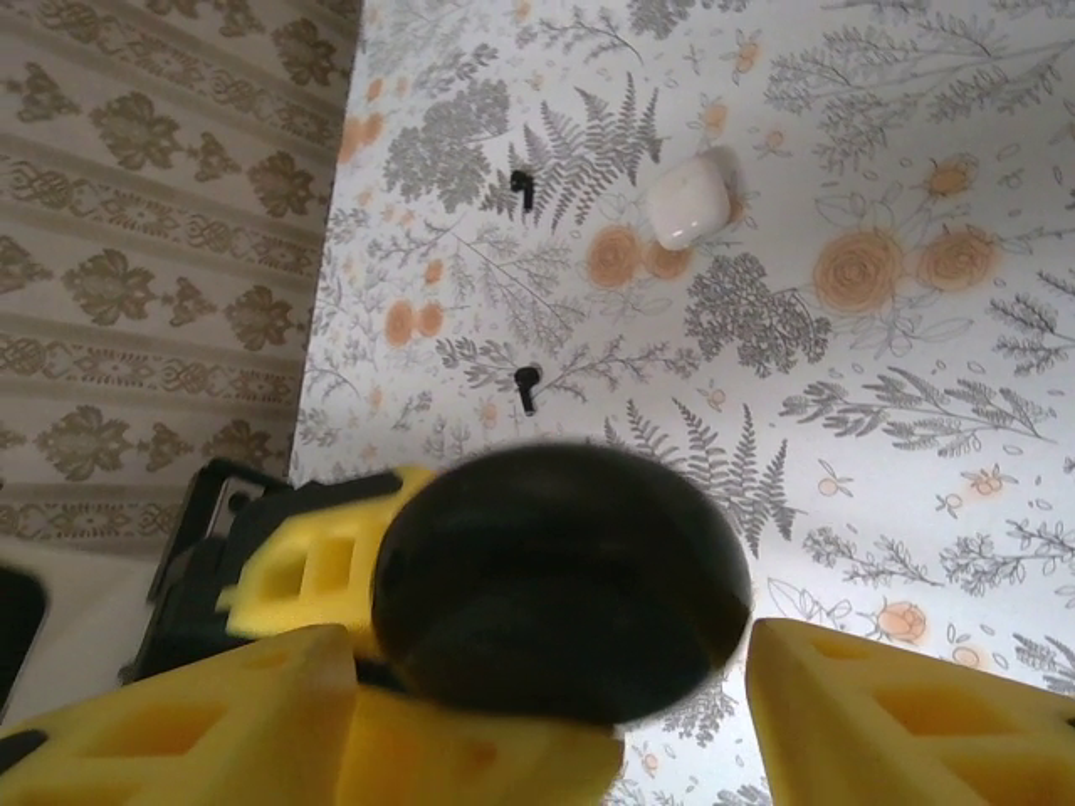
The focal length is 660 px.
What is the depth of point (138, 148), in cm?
58.5
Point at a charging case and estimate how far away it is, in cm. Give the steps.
Location: (689, 198)
Edge pixels: (651, 224), (725, 182)
Apparent span = √((725 − 651)² + (224 − 182)²) = 85 px
Actual span ≈ 4.6 cm
Distance = focal length × actual span ÷ apparent span = 660 × 4.6 ÷ 85 = 35.7 cm
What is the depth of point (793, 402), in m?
0.328
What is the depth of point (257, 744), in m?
0.065
